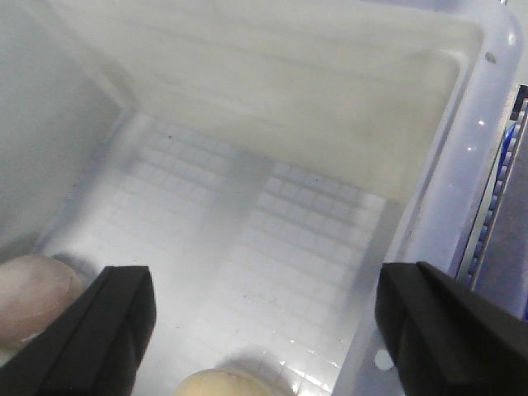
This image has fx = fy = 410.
If your eyes travel down the frame, which of the pale beige-pink ball near (29, 301) or the yellowish ball near (227, 384) is the final one they meet? Answer in JSON.
=> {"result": "the yellowish ball"}
Rotating the picture 90 degrees counterclockwise, which would sit farther left, the yellowish ball near (227, 384) or the pale beige-pink ball near (29, 301)? Answer in JSON.
=> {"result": "the pale beige-pink ball"}
Which arrow key, right or left, moves a cursor on this image from the yellowish ball near (227, 384) toward the pale beige-pink ball near (29, 301)? Answer in JSON.
=> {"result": "left"}
Would the pale beige-pink ball near (29, 301) be cut away before the middle if you cropped the photo bit by bit from its left side? Answer in JSON.
=> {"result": "yes"}
